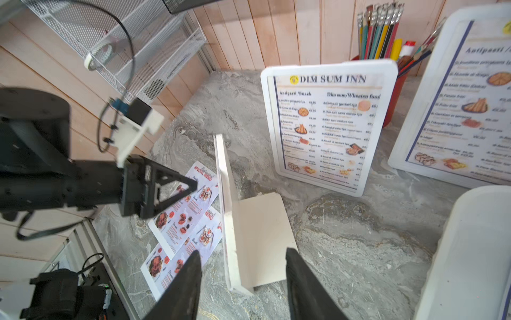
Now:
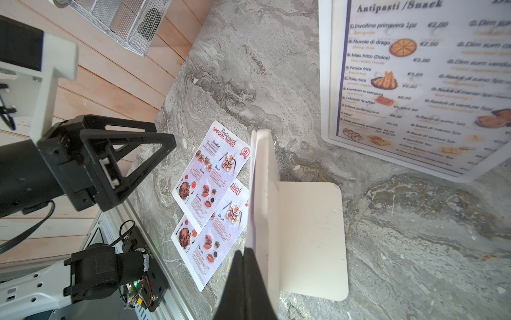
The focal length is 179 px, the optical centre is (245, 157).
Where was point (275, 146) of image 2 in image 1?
[244, 178]
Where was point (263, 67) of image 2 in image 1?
[237, 124]
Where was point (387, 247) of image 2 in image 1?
[322, 247]
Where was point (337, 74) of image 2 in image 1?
[277, 125]
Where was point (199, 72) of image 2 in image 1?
[187, 126]
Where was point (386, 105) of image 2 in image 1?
[305, 143]
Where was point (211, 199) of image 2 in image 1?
[187, 226]
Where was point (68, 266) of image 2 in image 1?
[33, 286]
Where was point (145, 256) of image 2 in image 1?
[108, 291]
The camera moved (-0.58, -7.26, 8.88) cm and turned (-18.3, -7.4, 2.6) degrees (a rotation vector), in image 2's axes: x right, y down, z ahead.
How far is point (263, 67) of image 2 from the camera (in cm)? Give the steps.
Same point in image 1: (237, 124)
Lens distortion: small, but non-square pixels can throw off triangulation
Estimated depth ≈ 40.6 cm
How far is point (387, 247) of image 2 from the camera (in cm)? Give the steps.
Same point in image 1: (322, 247)
Lens distortion: small, but non-square pixels can throw off triangulation
Estimated depth ≈ 23.2 cm
